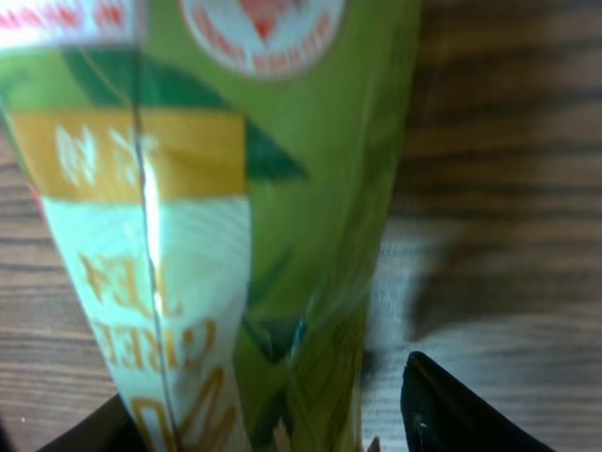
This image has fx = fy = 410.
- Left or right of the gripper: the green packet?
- Left.
